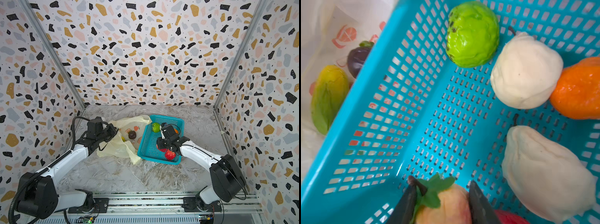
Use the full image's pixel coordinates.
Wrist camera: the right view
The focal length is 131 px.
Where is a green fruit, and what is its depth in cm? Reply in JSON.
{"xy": [473, 36], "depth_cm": 15.3}
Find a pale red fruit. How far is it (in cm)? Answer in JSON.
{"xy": [446, 210], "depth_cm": 6.5}
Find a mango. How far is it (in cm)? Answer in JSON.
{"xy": [328, 99], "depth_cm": 23.2}
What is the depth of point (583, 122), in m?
0.157
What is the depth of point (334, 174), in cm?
13.8
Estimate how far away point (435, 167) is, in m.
0.197
